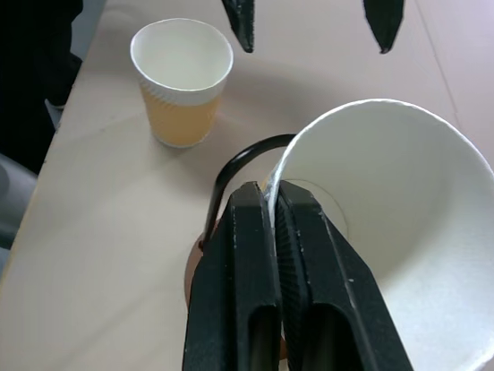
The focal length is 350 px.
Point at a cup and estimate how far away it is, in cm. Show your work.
Location: (183, 57)
Opposite edges: (172, 19), (204, 136)
Apparent span = sqrt((204 - 172)**2 + (136 - 19)**2) = 121 px
Real span ~ 9.6 cm
Distance from the camera = focal length * real span / apparent span = 350 * 9.6 / 121 = 27.8 cm
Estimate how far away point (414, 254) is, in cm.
12.5
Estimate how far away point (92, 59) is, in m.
0.34
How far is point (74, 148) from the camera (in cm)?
29.0
